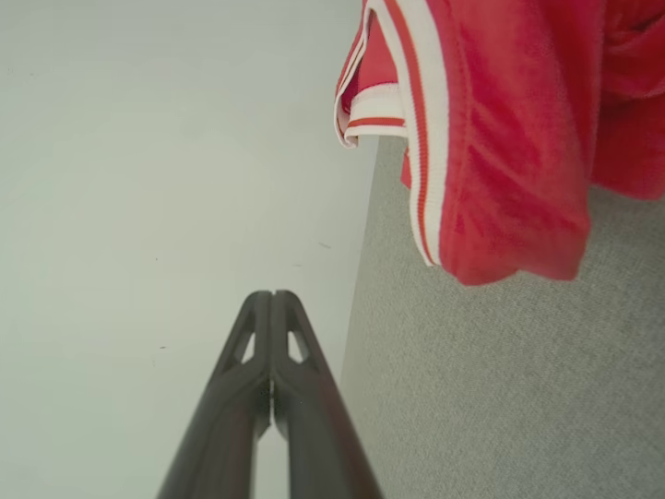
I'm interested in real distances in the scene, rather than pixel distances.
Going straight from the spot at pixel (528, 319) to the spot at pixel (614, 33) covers 114 mm.
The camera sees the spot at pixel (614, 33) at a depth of 106 mm.
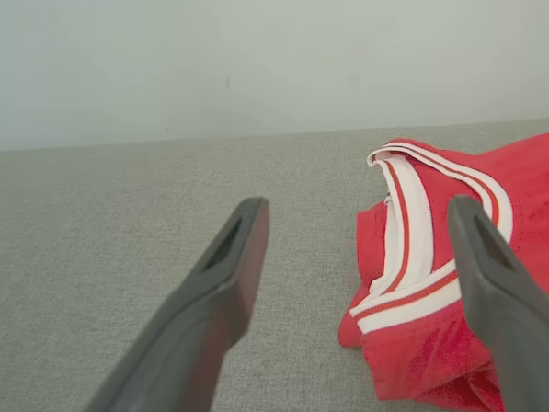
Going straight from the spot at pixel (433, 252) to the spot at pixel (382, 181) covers 150 mm.
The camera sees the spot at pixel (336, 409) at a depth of 239 mm.
